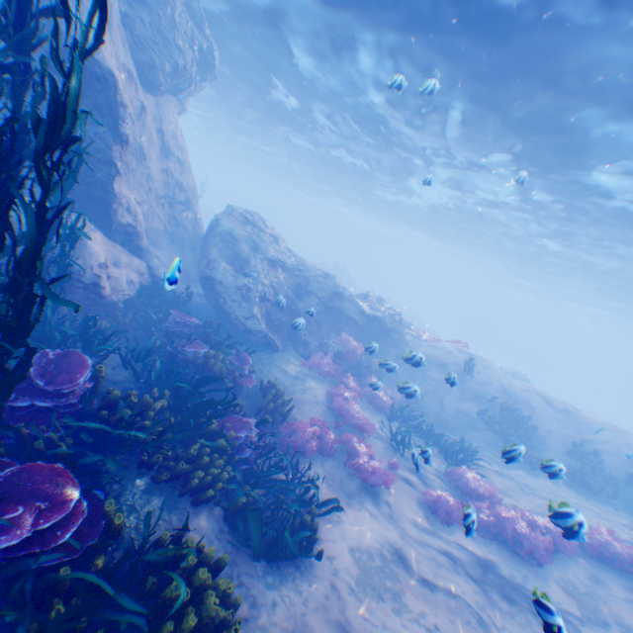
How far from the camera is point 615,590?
25.0 feet

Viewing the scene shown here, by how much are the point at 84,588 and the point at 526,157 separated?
19.3 meters

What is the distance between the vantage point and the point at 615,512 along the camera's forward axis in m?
11.5

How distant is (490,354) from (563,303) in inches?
603

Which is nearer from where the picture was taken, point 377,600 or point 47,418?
point 47,418

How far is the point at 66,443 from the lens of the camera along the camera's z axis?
15.1ft

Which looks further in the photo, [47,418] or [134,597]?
[47,418]

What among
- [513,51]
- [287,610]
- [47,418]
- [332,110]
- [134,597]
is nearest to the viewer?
[134,597]

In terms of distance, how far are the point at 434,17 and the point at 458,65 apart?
201 centimetres

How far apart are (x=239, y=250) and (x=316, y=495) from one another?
34.0 feet

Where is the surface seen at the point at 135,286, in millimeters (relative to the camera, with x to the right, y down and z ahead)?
(-6026, -1002, 10508)

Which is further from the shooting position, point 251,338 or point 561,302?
point 561,302

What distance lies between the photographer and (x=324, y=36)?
483 inches

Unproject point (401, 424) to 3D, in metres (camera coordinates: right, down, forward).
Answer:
(3.30, 4.23, 12.35)

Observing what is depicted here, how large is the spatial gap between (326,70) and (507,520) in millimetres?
18501

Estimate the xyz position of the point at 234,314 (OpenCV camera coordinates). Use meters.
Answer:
(-3.18, -0.10, 12.32)

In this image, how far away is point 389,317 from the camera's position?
1691 centimetres

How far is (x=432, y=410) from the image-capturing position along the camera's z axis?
15531 mm

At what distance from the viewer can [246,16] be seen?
1317cm

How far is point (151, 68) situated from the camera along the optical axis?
11.6 meters

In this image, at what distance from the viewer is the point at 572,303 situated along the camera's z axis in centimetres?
4628

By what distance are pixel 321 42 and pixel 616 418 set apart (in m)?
62.0

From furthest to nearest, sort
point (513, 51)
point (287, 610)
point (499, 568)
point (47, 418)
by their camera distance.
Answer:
point (513, 51)
point (499, 568)
point (287, 610)
point (47, 418)
